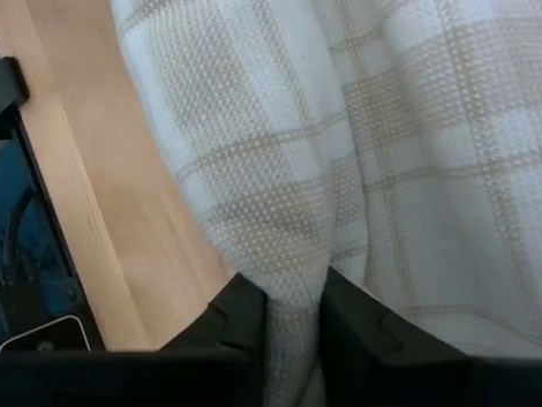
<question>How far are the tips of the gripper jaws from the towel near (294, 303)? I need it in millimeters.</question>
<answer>about 27 mm</answer>
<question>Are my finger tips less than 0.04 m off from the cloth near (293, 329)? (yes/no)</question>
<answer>yes</answer>
